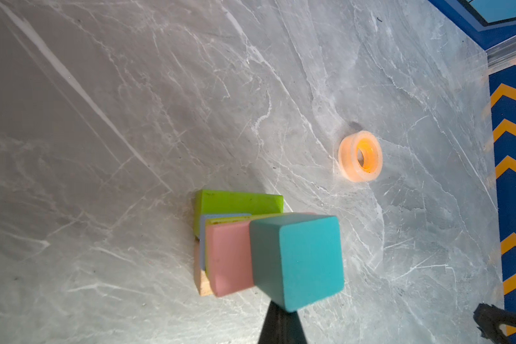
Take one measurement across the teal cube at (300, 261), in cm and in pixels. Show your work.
Real size ≈ 4.0 cm
Opposite edges: (252, 266), (342, 258)
Size in the image = √((342 − 252)² + (266 − 258)²) = 90 px
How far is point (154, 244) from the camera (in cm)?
15.0
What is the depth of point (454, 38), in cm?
40.4
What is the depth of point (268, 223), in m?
0.086
